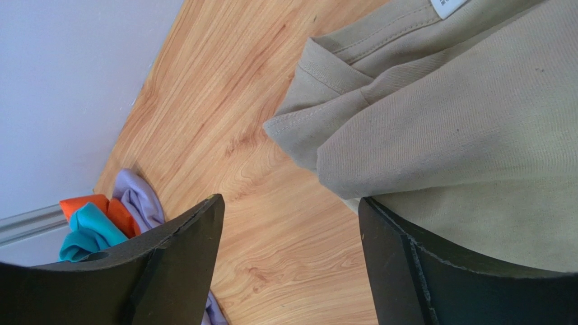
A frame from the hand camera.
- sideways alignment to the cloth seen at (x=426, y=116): 57mm right
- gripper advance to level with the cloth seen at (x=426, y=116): 15mm
